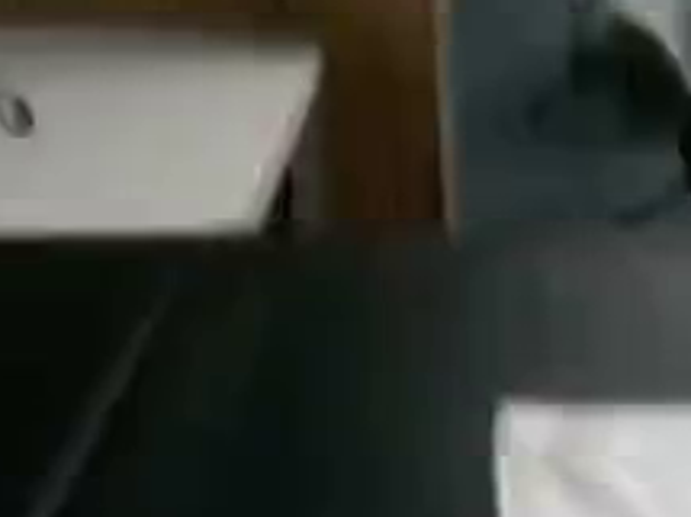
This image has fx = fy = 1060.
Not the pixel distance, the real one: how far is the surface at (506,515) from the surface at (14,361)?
289 millimeters.
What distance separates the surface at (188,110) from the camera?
996 millimeters.
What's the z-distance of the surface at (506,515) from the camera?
445 millimeters.
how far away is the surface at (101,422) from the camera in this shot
538 millimeters.
